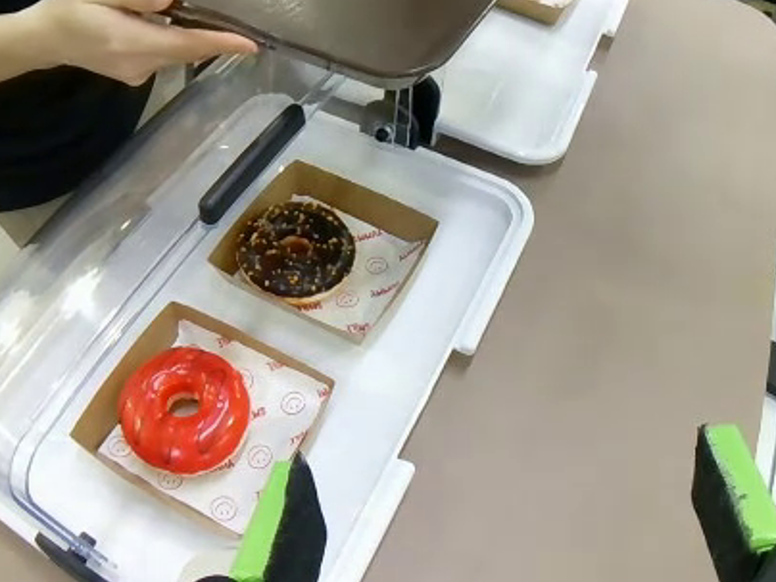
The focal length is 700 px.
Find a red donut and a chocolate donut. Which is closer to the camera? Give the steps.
Red donut: at (183, 406), depth ≈ 44.6 cm
Chocolate donut: at (292, 248), depth ≈ 53.3 cm
Comparison: 44.6 < 53.3
Closer to the camera: red donut
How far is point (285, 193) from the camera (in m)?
0.58
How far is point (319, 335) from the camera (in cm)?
51.7
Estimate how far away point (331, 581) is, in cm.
39.2
